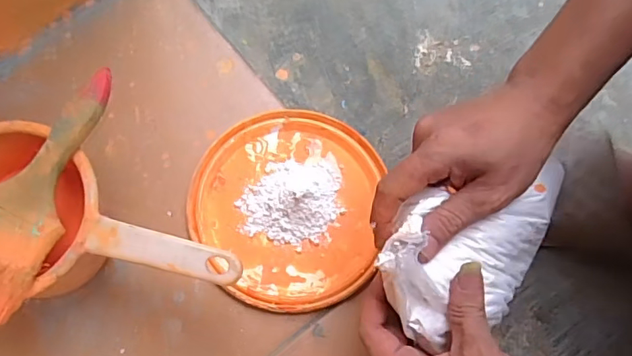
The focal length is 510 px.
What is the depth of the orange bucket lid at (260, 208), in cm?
44.4
